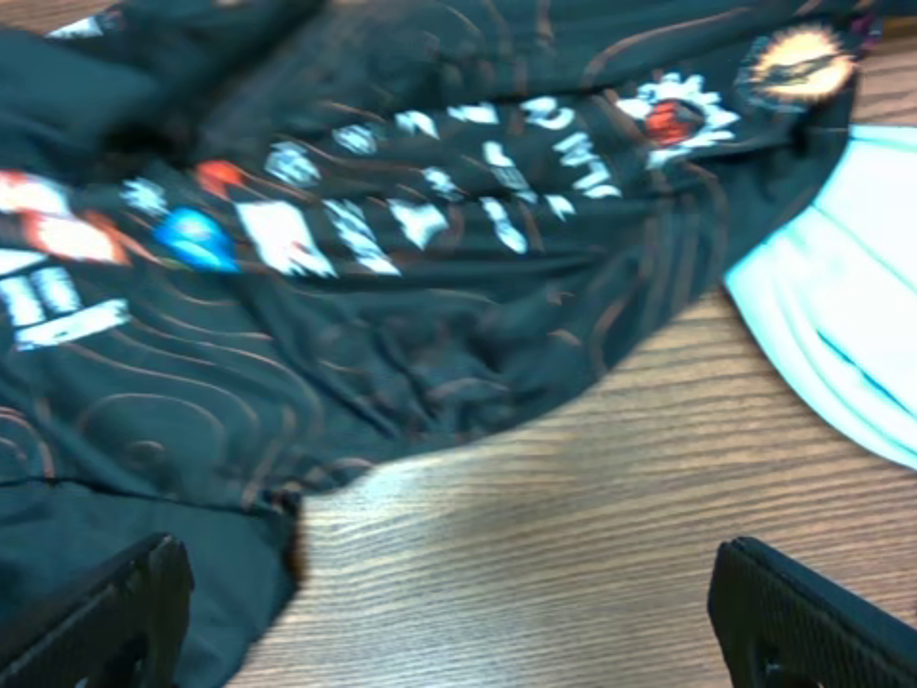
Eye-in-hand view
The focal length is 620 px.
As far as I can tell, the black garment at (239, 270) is 11.6 inches from the camera.
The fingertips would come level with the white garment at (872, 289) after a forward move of 6.9 inches.
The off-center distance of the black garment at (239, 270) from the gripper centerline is 4.0 inches left.
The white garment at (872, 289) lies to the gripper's right.
